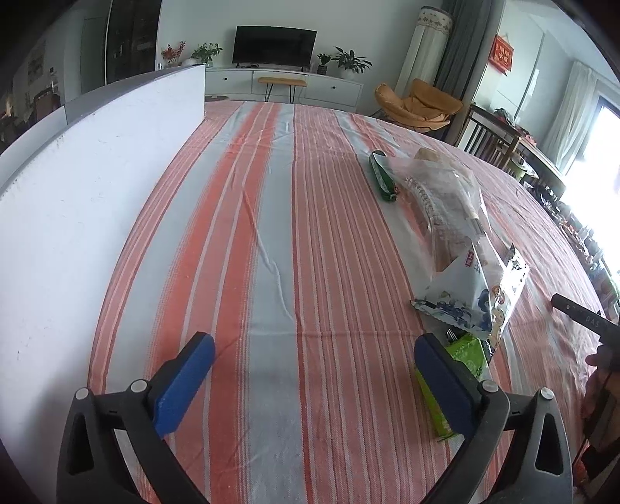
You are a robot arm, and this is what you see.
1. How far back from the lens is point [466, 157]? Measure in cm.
About 49.1 cm from the camera.
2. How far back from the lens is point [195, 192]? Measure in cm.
About 18.6 cm from the camera.
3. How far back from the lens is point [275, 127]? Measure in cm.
About 31.5 cm from the camera.
